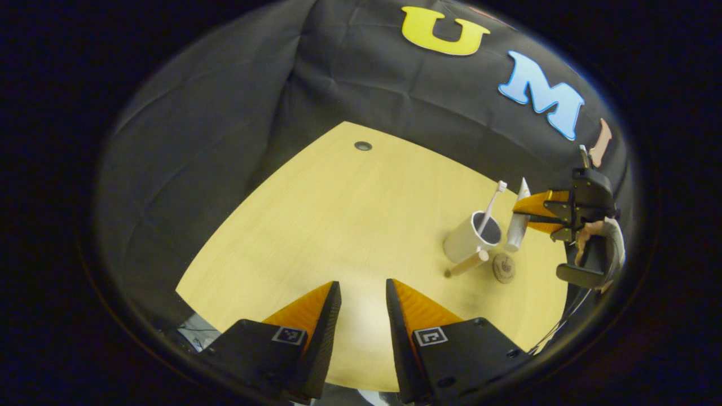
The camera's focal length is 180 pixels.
What's the distance from my viewpoint to the white cup @ column 471, row 238?
0.29 m.
Tell me the distance from the camera to the coaster @ column 503, row 268.
0.33 m.
The surface at column 476, row 121 — depth?
0.52 m.
What's the depth to the desktop @ column 338, row 225?
0.37 m.
Is the camera closer to the surface at column 423, row 84 than to the surface at column 341, row 271?
No.
Is it the surface at column 344, row 274 or the surface at column 401, row 120 that's closer to the camera?
The surface at column 344, row 274.
I'm trying to figure out if the surface at column 311, row 229 or the surface at column 289, row 284 is closer to the camera. Which?
The surface at column 289, row 284.
